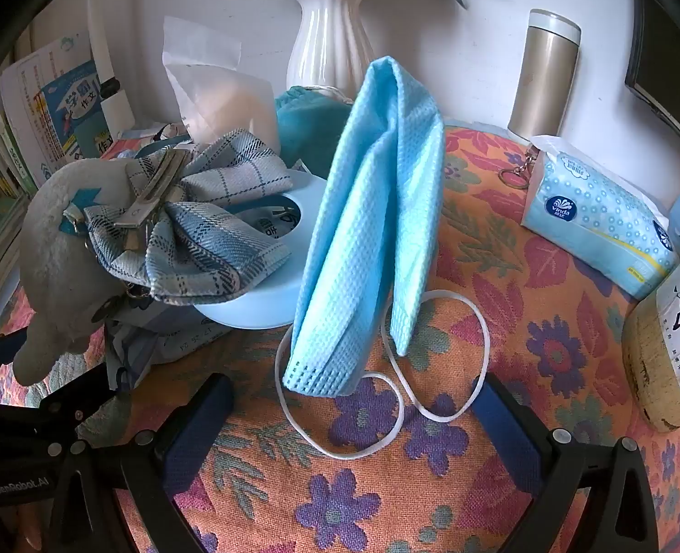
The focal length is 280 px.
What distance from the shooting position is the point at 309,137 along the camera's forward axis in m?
0.19

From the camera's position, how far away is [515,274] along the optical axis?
13.7 centimetres

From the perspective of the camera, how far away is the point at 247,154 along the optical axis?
0.314ft

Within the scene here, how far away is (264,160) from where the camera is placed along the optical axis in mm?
95

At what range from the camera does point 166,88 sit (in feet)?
1.02

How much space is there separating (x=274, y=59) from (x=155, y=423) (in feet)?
1.33

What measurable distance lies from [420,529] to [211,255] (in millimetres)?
111

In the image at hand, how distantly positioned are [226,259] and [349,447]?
77 millimetres

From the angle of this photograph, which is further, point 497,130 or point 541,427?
point 497,130

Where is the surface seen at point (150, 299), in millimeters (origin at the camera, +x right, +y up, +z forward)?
(-73, -8, 91)

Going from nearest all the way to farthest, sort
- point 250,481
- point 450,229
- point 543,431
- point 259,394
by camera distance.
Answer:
point 543,431 → point 250,481 → point 259,394 → point 450,229

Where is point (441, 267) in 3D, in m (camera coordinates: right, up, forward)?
(0.053, 0.005, 0.141)

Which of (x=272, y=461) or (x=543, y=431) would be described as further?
(x=272, y=461)

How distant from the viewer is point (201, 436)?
7.3 cm

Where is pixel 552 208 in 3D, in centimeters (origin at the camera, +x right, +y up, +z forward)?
(13.0, 4.5, 13.4)

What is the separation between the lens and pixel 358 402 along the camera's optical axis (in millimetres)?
100

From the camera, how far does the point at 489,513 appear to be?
65mm

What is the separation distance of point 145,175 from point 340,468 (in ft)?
0.42

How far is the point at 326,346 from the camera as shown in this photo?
0.07m

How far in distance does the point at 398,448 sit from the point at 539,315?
0.326ft

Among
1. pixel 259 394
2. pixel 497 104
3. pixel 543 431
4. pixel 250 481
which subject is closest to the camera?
pixel 543 431

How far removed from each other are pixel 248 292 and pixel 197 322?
54mm

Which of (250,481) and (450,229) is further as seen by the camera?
(450,229)
